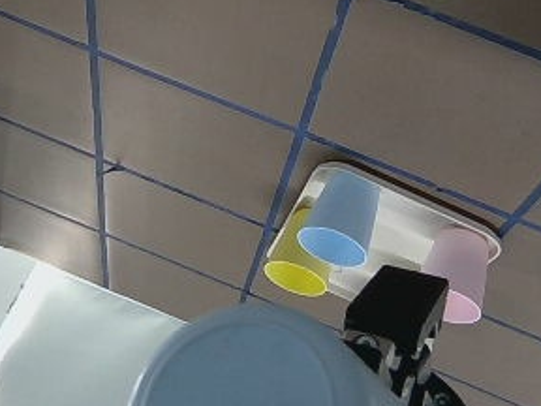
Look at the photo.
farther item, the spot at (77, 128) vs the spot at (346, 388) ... the spot at (77, 128)
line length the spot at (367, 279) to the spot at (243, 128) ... 30.8 cm
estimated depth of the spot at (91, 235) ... 138.1 cm
